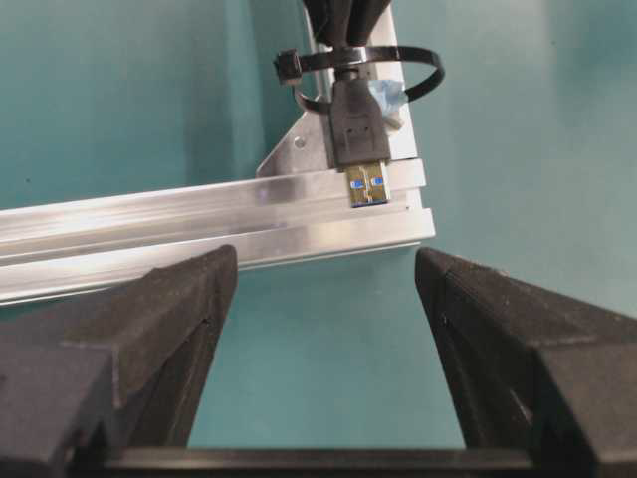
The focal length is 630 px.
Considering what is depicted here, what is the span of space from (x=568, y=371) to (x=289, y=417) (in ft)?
0.546

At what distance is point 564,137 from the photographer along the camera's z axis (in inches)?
10.71

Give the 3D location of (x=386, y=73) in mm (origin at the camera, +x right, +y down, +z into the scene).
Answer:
(29, -59, 233)

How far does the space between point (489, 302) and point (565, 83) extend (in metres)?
0.195

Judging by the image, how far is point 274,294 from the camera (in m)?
0.247

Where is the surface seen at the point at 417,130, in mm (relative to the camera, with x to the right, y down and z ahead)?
(46, -43, 264)

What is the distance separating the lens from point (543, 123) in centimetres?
27.2

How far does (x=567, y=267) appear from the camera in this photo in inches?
10.38

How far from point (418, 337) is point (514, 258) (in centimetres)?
5.2

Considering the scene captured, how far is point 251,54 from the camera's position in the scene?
10.21 inches

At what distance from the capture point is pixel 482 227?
261 mm

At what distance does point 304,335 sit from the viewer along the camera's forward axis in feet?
0.809

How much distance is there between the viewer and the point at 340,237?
0.739 feet

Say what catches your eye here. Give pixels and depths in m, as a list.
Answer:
- pale blue tag [388,100]: 0.224 m

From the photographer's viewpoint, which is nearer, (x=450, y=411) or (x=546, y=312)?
(x=546, y=312)

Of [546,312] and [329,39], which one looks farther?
[329,39]

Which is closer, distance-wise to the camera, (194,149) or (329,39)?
(329,39)
